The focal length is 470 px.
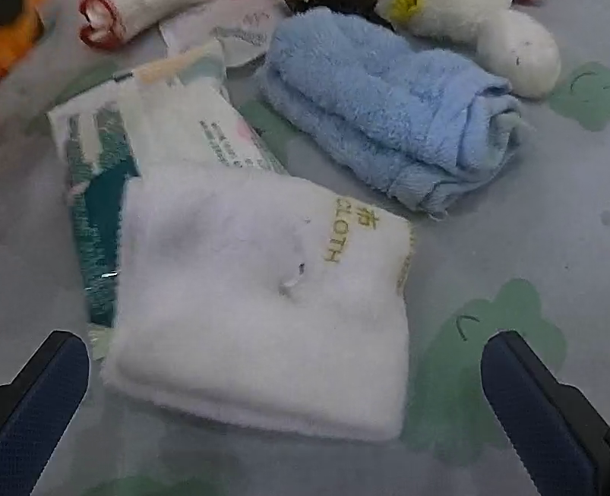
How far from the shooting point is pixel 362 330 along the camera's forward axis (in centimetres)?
11.8

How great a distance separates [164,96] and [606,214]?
0.181 meters

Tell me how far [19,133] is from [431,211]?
21.7 centimetres

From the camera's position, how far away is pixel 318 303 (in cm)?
11.9

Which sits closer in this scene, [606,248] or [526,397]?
[526,397]

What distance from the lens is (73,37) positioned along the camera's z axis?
0.911ft

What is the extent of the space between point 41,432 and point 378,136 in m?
0.138

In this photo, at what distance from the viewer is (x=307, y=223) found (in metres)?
0.118

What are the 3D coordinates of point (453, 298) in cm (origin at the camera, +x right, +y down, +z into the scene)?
(4.8, 1.7, 14.6)

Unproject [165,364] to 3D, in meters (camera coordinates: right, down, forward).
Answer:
(-0.035, 0.030, 0.113)

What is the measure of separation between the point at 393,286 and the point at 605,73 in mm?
189

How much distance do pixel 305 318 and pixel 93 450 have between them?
0.081 m

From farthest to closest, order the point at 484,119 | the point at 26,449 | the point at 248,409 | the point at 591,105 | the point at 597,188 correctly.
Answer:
the point at 591,105 → the point at 597,188 → the point at 484,119 → the point at 248,409 → the point at 26,449

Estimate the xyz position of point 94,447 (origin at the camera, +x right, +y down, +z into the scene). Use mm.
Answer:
(-65, 64, 128)

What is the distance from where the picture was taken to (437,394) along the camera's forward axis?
0.130 metres

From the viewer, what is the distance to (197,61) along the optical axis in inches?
7.70

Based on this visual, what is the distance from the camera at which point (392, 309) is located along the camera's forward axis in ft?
0.399

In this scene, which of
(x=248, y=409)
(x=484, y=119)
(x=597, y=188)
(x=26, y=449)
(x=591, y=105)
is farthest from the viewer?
(x=591, y=105)

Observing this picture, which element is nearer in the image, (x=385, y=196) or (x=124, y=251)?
(x=124, y=251)

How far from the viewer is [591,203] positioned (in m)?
0.159

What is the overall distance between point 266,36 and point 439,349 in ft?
0.567

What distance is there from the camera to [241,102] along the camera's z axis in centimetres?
20.9

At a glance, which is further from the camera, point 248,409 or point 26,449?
point 248,409
